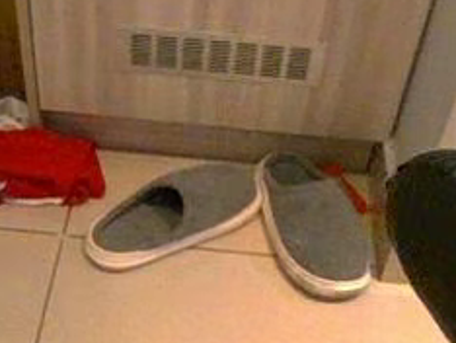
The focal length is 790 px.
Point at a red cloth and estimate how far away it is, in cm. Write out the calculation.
Pixel: (41, 164)
Edge pixels: (16, 197), (22, 131)
Size in pixels = sqrt((22 - 16)**2 + (197 - 131)**2) = 66 px
Real size ~ 9.4 cm
Depth = focal length * real size / size in pixels = 790 * 9.4 / 66 = 112.5 cm
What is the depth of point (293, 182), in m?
1.070
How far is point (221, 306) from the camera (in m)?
0.961
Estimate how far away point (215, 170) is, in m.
1.086
